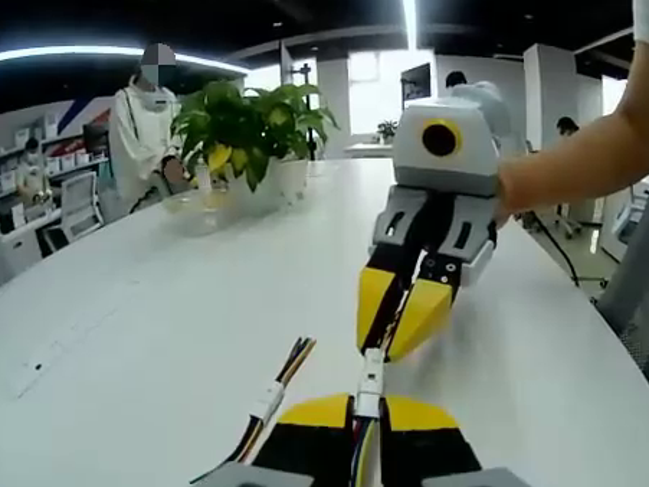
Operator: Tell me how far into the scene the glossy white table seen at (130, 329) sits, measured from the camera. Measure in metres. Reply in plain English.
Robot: Approximately 0.28 meters.
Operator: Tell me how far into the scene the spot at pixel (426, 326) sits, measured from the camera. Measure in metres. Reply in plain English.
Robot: Approximately 0.15 meters.
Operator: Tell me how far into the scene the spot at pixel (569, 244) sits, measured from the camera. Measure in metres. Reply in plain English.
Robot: Approximately 2.38 meters.
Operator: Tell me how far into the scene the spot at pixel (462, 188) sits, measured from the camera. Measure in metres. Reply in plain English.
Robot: Approximately 0.19 meters.
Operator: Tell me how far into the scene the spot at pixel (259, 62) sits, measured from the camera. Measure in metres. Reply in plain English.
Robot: Approximately 5.30 meters.
